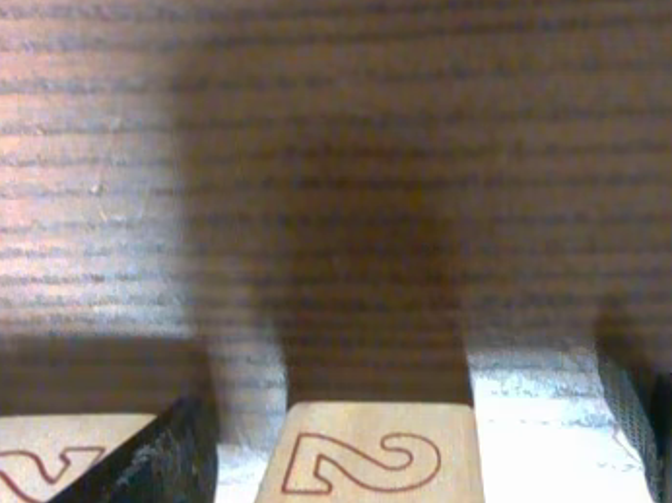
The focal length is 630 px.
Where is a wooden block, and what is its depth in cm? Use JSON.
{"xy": [371, 502], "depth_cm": 7.7}
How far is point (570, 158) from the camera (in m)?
0.09
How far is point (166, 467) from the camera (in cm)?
7.6
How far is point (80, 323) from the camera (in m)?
0.10
